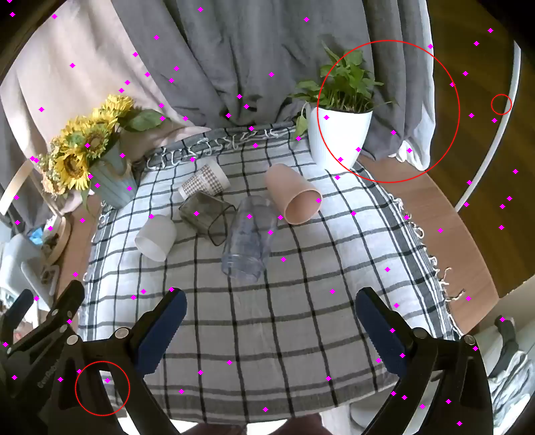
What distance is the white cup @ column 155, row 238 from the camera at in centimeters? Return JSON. {"value_cm": 30.5}
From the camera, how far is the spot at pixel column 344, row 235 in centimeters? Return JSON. {"value_cm": 34.7}
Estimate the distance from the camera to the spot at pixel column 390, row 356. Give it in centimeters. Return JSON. {"value_cm": 6.3}
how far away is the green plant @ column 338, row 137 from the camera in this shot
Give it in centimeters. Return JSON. {"value_cm": 36.4}
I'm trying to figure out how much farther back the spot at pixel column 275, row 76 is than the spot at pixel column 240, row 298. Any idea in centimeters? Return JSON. {"value_cm": 7.3}
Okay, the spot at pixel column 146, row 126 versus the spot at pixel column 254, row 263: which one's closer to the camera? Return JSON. {"value": "spot at pixel column 254, row 263"}
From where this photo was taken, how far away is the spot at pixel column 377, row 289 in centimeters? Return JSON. {"value_cm": 28.3}
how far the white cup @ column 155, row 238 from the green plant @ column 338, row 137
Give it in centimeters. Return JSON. {"value_cm": 38.4}
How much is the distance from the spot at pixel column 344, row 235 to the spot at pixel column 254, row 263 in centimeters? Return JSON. {"value_cm": 17.2}
